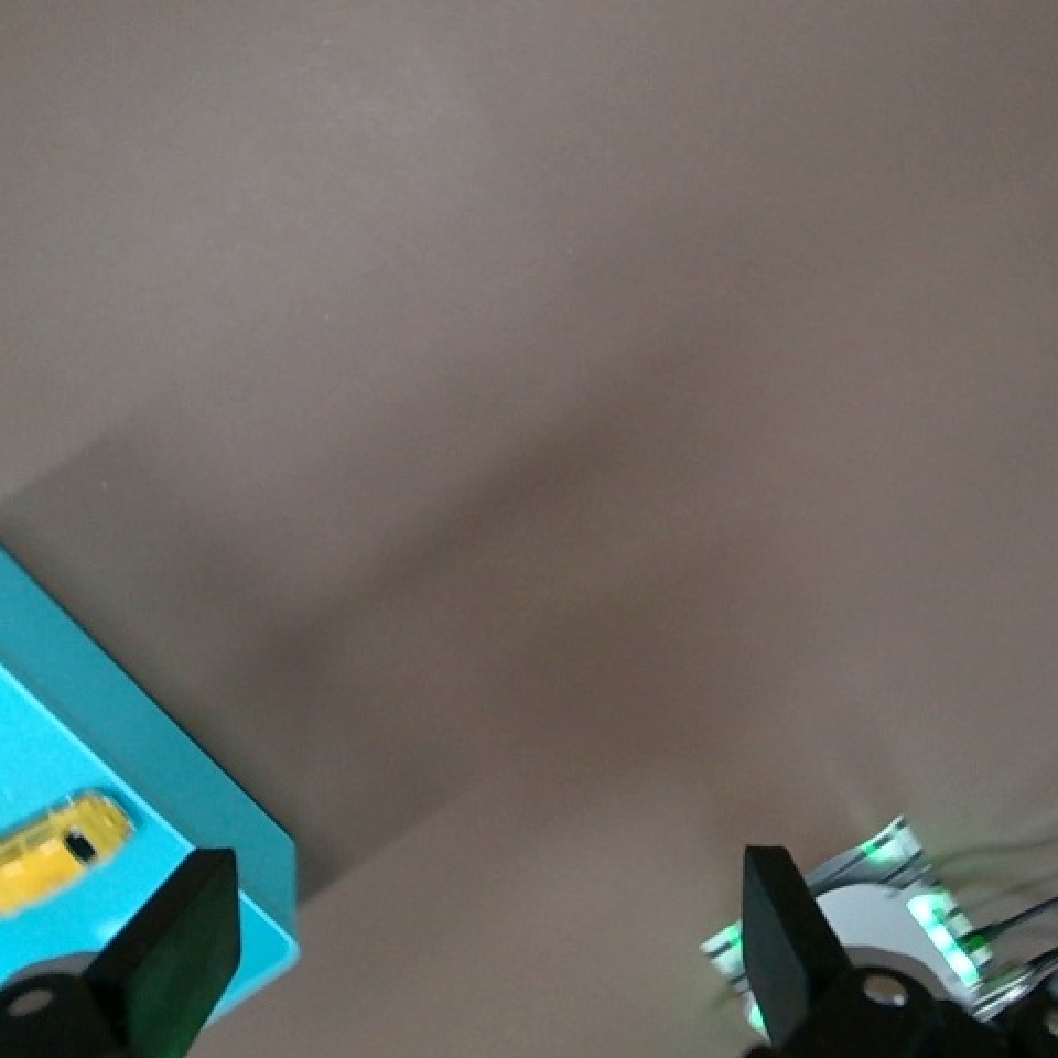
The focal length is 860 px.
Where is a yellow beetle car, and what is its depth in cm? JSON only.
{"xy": [18, 869], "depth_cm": 53.2}
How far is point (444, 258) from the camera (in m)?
0.507
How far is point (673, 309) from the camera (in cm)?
54.1
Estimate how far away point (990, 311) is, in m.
0.581
